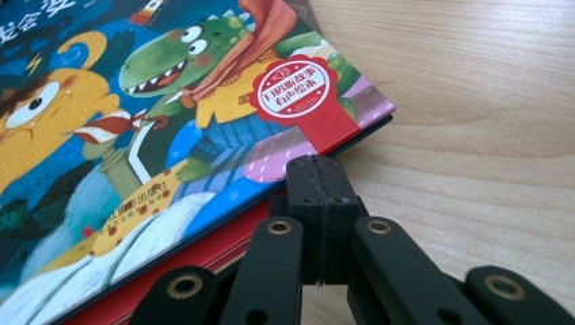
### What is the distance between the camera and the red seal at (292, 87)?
~0.138 m

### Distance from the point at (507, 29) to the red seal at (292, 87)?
~0.112 m

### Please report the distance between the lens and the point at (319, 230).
~0.078 m

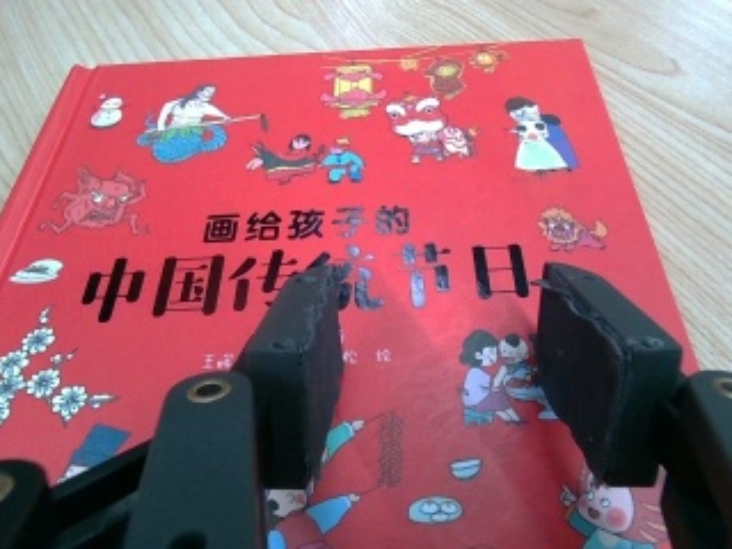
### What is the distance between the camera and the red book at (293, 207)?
~0.135 m

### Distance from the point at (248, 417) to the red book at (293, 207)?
~0.082 m

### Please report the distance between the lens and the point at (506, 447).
~0.098 m

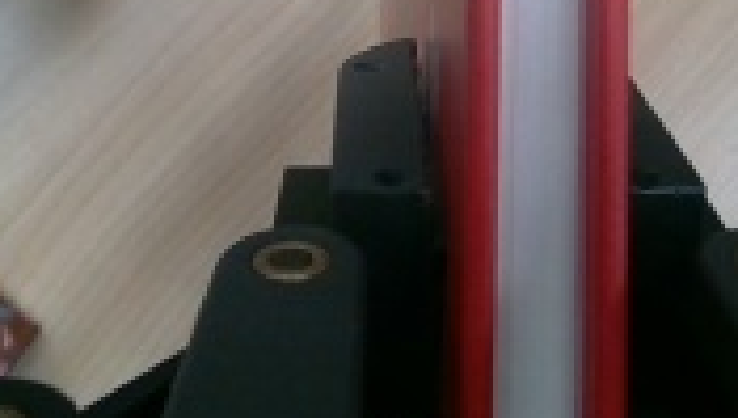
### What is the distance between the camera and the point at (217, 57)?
~0.331 m

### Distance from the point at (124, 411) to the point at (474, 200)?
~0.033 m

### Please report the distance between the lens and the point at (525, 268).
~0.072 m

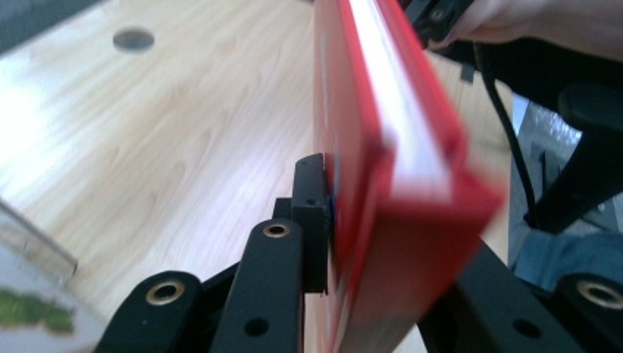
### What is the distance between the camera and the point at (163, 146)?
~0.333 m

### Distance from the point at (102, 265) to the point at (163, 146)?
~0.129 m

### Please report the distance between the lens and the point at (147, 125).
~0.343 m

